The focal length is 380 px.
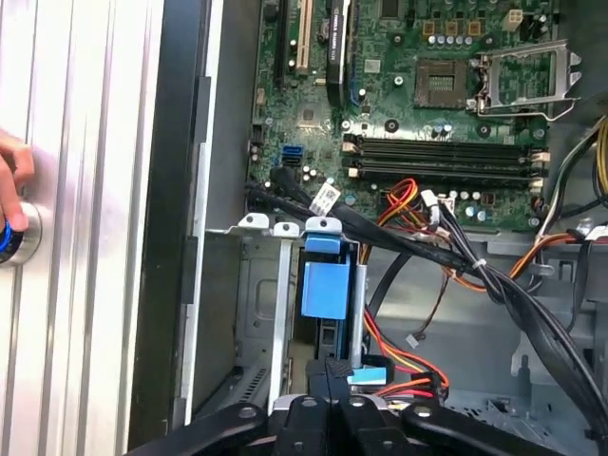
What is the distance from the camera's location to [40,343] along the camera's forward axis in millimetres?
370

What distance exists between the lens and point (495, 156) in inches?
11.85

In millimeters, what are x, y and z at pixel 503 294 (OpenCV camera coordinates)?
(133, 41, 246)

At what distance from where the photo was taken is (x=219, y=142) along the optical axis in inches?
9.67

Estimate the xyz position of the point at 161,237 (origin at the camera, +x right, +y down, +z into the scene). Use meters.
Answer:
(-0.065, 0.002, 0.173)

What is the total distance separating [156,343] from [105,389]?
0.247m

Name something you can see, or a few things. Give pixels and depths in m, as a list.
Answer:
- blue-ringed button (17, 237): 0.351 m
- pale blue connector (368, 377): 0.180 m

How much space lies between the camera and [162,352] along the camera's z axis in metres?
0.172

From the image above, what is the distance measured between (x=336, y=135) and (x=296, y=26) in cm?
10.1

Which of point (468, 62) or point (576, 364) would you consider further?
point (468, 62)

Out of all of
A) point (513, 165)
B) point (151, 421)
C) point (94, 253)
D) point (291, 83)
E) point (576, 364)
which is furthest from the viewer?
point (94, 253)

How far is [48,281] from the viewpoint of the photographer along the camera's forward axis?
371 mm

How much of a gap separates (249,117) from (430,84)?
156 millimetres

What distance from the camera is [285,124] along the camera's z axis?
0.329 meters

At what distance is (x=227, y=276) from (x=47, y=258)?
0.204 m

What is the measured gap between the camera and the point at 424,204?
0.260 metres

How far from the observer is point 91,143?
369 millimetres

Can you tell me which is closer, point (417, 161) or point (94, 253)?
point (417, 161)
